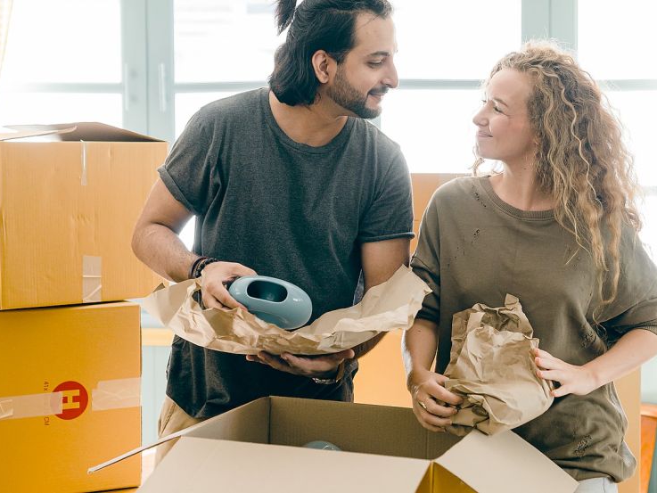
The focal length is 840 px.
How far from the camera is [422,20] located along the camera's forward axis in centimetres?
300

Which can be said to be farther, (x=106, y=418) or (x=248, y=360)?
(x=106, y=418)

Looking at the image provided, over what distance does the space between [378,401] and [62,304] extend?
774 millimetres

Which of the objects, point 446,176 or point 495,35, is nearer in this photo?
point 446,176

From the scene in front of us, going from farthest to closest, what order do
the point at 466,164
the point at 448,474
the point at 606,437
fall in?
the point at 466,164 → the point at 606,437 → the point at 448,474

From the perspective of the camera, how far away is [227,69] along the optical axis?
3028mm

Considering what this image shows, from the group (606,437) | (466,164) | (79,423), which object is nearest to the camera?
(606,437)

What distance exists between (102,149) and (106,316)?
1.09 ft

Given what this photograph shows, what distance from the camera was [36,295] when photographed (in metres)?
1.61

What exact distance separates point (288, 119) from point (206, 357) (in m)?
0.44

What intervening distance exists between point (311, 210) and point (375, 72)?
25cm

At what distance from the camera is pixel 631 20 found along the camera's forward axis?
9.68 feet

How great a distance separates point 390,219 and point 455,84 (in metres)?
1.66

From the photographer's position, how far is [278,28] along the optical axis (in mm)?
1505

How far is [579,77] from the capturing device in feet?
4.62

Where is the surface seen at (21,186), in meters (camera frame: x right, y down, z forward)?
(-0.57, -0.11, 1.58)

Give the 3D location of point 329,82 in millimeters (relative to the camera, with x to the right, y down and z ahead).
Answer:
(2, -277, 1416)

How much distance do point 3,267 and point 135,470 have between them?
0.49 meters

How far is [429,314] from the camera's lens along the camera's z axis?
4.48ft

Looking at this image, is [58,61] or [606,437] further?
[58,61]

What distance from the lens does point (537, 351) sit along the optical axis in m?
1.11

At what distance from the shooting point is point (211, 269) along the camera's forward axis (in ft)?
3.91

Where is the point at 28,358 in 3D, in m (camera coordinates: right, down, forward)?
(-0.58, 0.22, 1.62)
